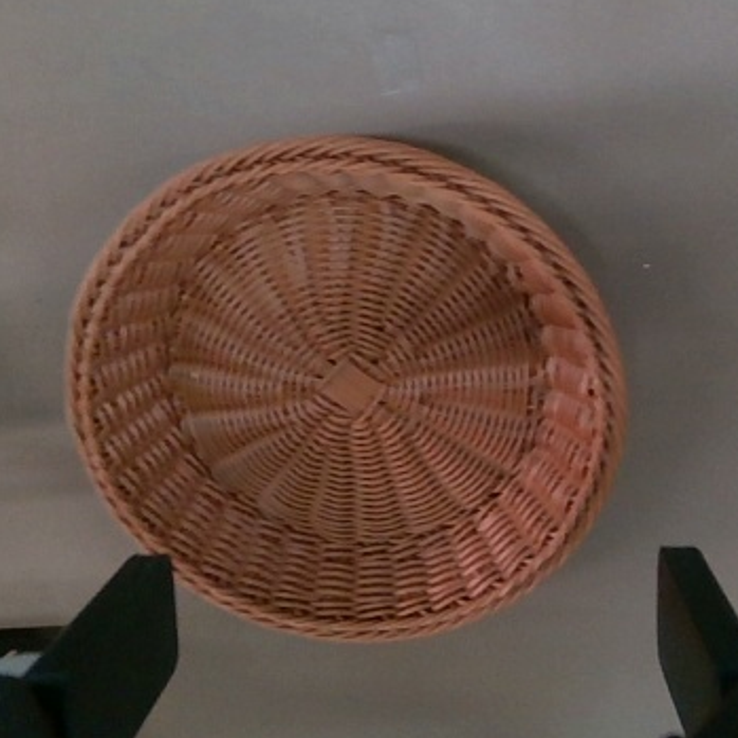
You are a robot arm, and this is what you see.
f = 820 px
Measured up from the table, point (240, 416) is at 2.0 centimeters.
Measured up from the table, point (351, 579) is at 5.1 centimeters.
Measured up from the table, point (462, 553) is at 4.5 centimeters.
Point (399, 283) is 1.5 centimeters above the table.
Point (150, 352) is 3.7 centimeters above the table.
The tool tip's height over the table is 30.3 centimeters.
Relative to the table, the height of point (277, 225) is 2.1 centimeters.
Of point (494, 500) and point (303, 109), point (303, 109) is lower.
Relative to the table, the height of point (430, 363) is 1.7 centimeters.
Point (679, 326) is 0.0 centimeters above the table.
